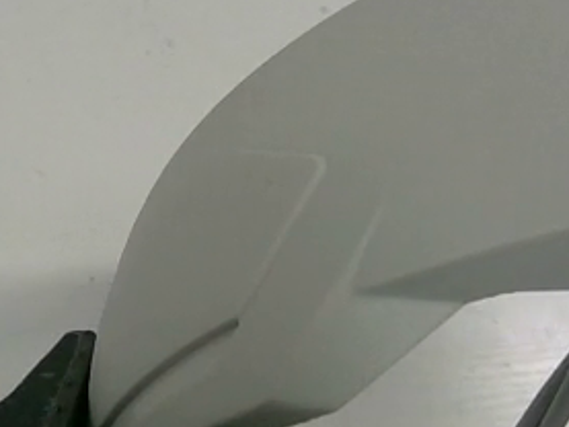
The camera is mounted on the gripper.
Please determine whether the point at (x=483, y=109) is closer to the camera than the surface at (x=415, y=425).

Yes.

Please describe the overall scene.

A large, smooth grey object with a rounded outline fills much of the view, with faint pale lines and darker shadowed areas on its surface. It is seen against a pale, lightly speckled background. Dark parts, apparently the fingers of the gripper, are visible at the lower left and lower right edges.

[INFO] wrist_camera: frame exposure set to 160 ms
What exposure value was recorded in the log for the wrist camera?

The recorded exposure value was 160 ms.

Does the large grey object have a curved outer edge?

Yes, it does.

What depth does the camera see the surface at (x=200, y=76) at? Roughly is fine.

Approx. 18 inches.

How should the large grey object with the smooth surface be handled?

It should be gripped gently by its edge so that its smooth surface is not scratched.

